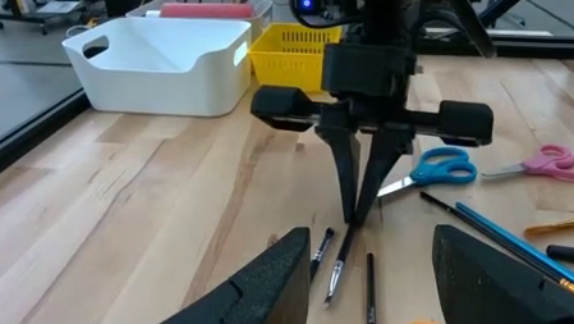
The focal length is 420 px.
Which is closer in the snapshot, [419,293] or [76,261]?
[419,293]

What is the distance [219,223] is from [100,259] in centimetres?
8.8

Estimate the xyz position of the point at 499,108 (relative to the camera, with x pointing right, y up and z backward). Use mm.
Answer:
(274, 70, -506)

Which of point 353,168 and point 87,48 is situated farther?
point 87,48

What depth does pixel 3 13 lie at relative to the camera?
4108 mm

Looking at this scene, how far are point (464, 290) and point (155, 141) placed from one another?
0.430 m

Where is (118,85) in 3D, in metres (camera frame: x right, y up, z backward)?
(-0.196, 0.090, -0.514)

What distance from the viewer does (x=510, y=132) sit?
0.450m

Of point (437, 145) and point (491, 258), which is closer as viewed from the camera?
point (491, 258)

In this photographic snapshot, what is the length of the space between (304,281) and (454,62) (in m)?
0.655

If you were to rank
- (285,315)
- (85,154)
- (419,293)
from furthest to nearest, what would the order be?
(85,154) > (419,293) > (285,315)

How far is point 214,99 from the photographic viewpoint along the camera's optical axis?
1.644ft

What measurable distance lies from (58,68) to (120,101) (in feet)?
10.548

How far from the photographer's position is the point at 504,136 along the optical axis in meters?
0.445

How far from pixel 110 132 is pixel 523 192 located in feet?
1.450

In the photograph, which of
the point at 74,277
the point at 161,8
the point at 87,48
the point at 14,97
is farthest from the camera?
the point at 14,97

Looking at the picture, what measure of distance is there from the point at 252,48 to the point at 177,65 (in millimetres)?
136

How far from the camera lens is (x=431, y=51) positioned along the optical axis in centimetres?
69.3

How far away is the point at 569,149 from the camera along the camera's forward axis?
0.413 m

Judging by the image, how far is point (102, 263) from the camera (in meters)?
0.314

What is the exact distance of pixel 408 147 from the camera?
1.019 ft

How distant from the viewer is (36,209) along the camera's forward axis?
1.234 ft

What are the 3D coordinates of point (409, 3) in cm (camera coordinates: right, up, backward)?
(8.5, 10.9, -27.8)
